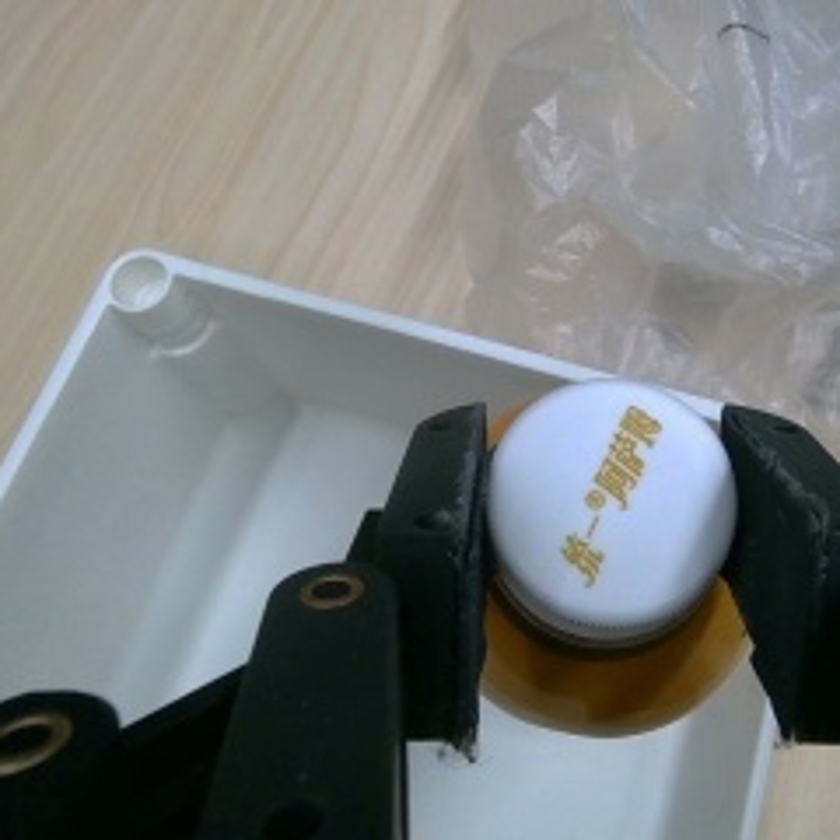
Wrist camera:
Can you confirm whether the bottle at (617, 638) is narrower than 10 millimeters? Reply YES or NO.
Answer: NO
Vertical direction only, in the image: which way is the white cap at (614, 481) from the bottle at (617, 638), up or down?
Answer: up
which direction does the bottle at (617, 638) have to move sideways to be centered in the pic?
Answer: left
